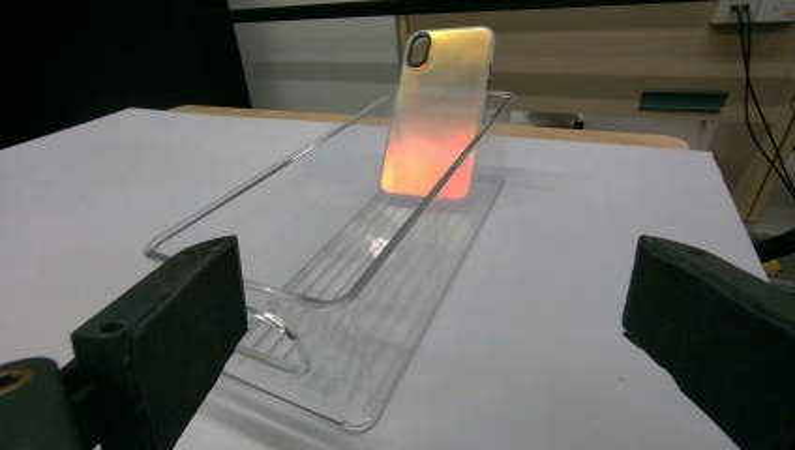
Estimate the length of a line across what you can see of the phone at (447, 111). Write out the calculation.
Actual size ≈ 7.2 cm
Opposite edges: (394, 102), (481, 118)
Size in the image = √((481 − 394)² + (118 − 102)²) = 88 px
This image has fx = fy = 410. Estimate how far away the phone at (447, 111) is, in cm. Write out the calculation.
Distance = focal length × actual size ÷ size in the image = 410 × 7.2 ÷ 88 = 33.5 cm
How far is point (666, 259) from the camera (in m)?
0.080
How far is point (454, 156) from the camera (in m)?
0.311
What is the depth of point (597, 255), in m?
0.252
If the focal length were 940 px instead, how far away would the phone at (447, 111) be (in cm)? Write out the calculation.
Distance = focal length × actual size ÷ size in the image = 940 × 7.2 ÷ 88 = 76.9 cm
